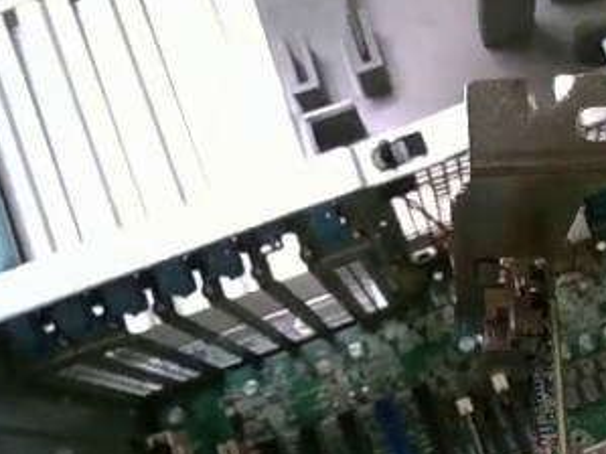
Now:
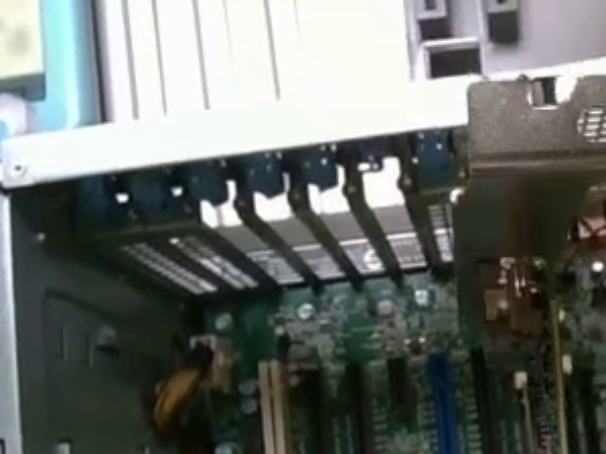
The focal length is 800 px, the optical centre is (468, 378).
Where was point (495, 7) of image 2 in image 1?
[362, 66]
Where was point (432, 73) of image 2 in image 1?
[319, 143]
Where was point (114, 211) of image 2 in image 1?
[44, 342]
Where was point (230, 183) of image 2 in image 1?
[146, 292]
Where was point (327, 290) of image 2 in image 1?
[266, 363]
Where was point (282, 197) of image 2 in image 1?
[197, 293]
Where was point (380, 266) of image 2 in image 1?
[310, 330]
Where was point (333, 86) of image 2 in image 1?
[230, 171]
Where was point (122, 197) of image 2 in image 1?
[49, 327]
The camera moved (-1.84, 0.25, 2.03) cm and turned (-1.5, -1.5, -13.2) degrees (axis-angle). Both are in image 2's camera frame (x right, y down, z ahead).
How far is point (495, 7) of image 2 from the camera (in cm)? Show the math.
Same point in image 1: (362, 66)
Lens distortion: small
With the camera's turn undone = (362, 66) rotated by (1.5, 1.5, 13.2) degrees = (459, 29)
Disparity in x = 459 - 495 = -36 px
Pixels from centre = 459 - 468 = -9 px
Depth = (focal length * move right - pixels from centre * move ahead) / disparity = (800 * (-1.84) - (-9) * 2.03) / (-36) = (-1472 - (-18.27)) / (-36) = -1453.73 / (-36) = 40.4 cm
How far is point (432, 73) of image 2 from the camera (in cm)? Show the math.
Same point in image 1: (319, 143)
Lens distortion: small
With the camera's turn undone = (319, 143) rotated by (1.5, 1.5, 13.2) degrees = (399, 95)
Disparity in x = 399 - 432 = -33 px
Pixels from centre = 399 - 468 = -69 px
Depth = (focal length * move right - pixels from centre * move ahead) / disparity = (800 * (-1.84) - (-69) * 2.03) / (-33) = (-1472 - (-140.07)) / (-33) = -1331.93 / (-33) = 40.4 cm
